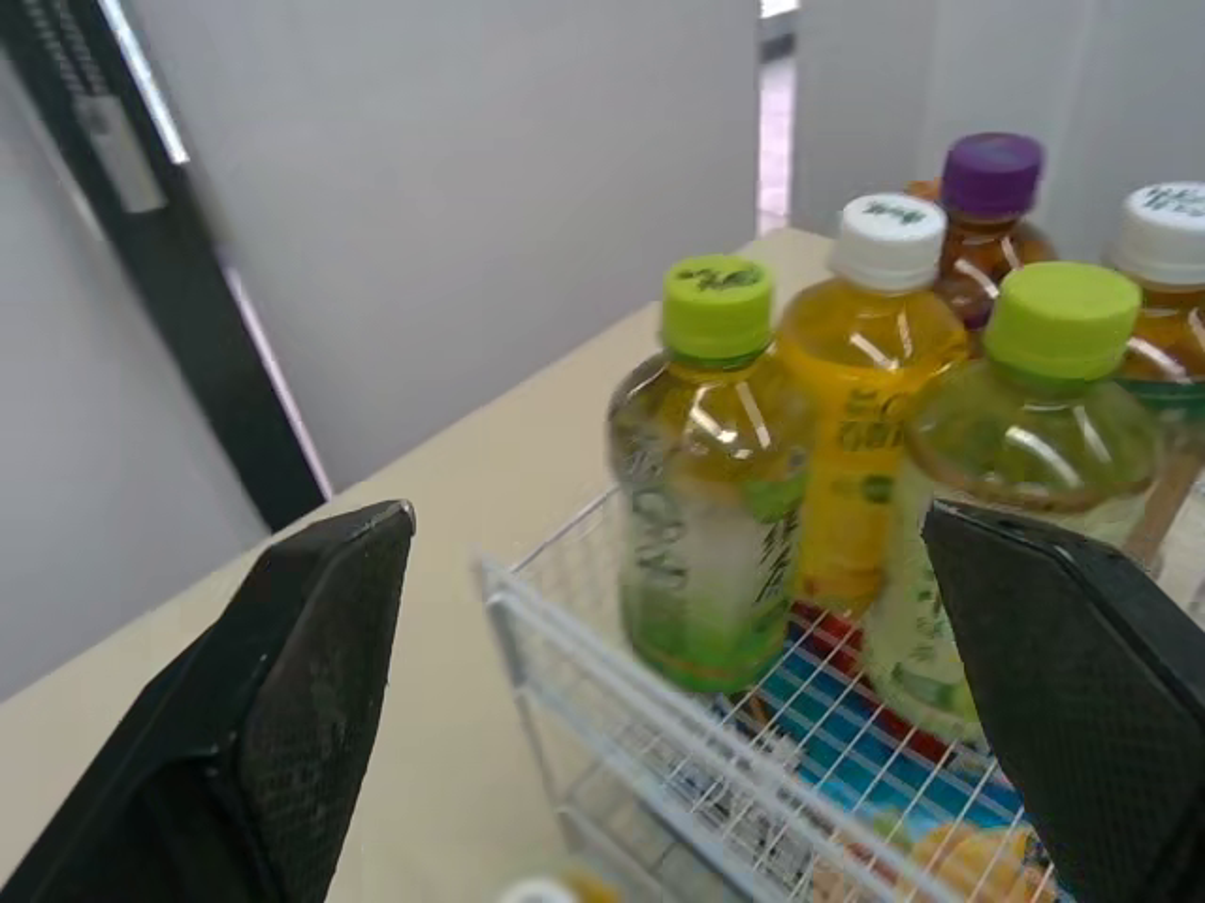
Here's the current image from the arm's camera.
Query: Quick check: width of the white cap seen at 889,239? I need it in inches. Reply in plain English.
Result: The width of the white cap seen at 889,239 is 1.1in.
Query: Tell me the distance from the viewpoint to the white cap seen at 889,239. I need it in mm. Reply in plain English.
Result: The z-distance from the camera to the white cap seen at 889,239 is 208mm.
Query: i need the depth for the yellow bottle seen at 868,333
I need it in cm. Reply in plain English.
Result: The z-distance from the camera to the yellow bottle seen at 868,333 is 22.6cm.
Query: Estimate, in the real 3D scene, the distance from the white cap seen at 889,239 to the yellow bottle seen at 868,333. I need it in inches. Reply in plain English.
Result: A straight line from the white cap seen at 889,239 to the yellow bottle seen at 868,333 would be 1.2in long.
